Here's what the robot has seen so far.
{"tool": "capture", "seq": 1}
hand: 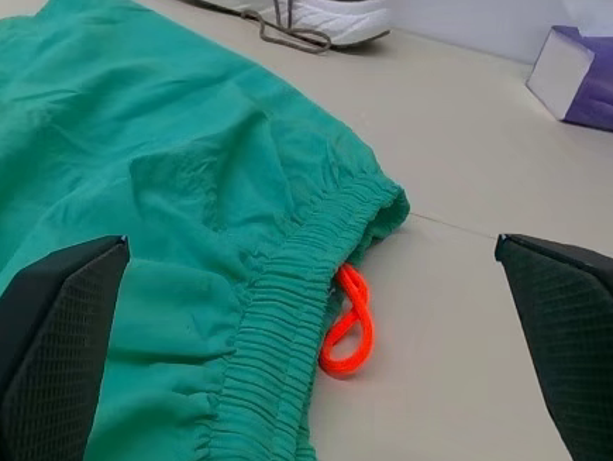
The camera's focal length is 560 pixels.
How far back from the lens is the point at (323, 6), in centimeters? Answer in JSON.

{"value_cm": 48.7}

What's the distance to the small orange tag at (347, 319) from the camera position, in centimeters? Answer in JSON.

{"value_cm": 20.7}

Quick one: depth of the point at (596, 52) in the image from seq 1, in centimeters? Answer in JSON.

{"value_cm": 45.4}

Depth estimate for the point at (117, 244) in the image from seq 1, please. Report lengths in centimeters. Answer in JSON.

{"value_cm": 9.7}

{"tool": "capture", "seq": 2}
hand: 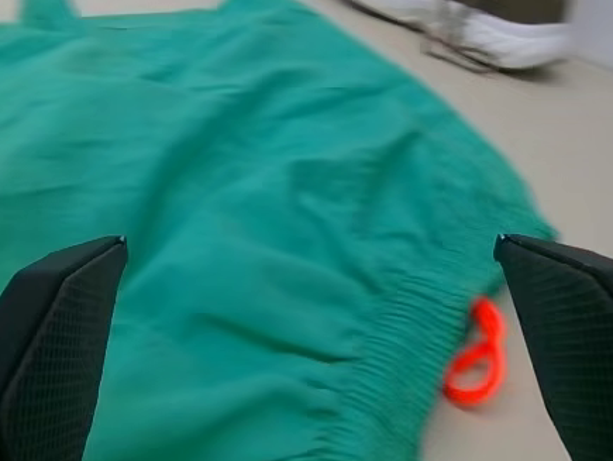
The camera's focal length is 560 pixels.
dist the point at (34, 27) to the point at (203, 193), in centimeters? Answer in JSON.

{"value_cm": 19.8}

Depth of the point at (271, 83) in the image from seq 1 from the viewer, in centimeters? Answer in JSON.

{"value_cm": 33.1}

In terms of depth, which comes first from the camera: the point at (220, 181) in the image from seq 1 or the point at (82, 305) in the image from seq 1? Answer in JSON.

{"value": "point at (82, 305) in the image from seq 1"}

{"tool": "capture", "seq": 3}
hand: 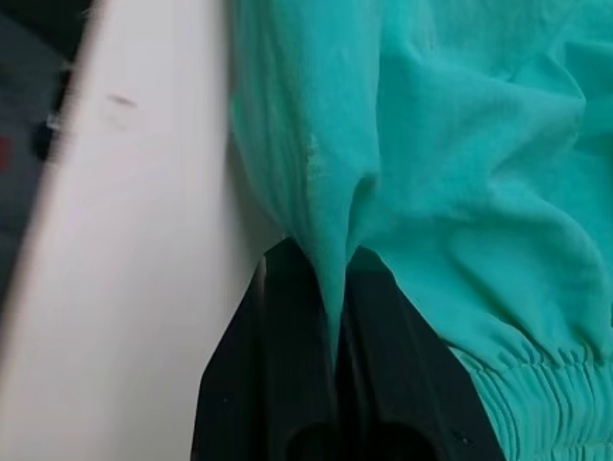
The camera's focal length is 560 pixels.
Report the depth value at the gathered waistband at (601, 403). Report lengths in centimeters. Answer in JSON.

{"value_cm": 11.4}

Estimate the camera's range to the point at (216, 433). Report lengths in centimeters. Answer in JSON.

{"value_cm": 6.1}

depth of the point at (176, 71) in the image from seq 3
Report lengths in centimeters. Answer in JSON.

{"value_cm": 12.9}

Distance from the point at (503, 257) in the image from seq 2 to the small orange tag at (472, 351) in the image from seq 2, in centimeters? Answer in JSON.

{"value_cm": 11.5}

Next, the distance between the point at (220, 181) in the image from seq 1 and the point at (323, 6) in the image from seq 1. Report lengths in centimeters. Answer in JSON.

{"value_cm": 31.4}

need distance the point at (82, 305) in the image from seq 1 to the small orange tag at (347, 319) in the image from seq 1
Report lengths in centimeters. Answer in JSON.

{"value_cm": 13.9}

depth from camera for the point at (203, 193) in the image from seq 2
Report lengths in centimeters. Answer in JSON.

{"value_cm": 22.7}

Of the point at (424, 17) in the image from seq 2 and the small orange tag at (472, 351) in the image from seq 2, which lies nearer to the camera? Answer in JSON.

{"value": "small orange tag at (472, 351) in the image from seq 2"}

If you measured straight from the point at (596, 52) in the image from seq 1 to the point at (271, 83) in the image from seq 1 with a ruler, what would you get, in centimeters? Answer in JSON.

{"value_cm": 28.5}

